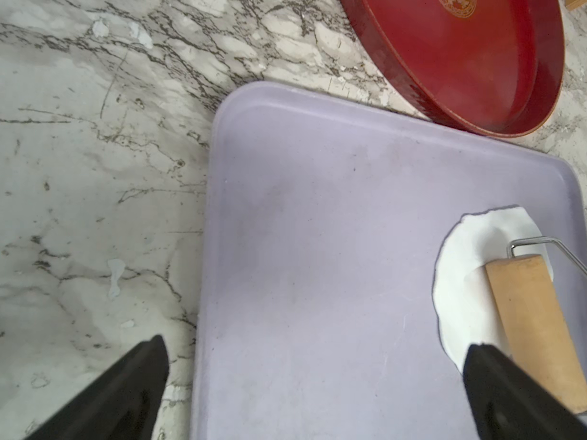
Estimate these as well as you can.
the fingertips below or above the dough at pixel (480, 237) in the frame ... below
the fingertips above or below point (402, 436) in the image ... above
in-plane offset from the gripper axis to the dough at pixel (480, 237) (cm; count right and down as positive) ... [+13.7, +7.4]
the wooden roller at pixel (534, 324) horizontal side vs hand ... right
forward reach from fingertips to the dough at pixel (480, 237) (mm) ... 154
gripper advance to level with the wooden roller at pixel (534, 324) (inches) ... 3.9
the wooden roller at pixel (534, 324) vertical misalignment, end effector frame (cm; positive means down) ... +10.6
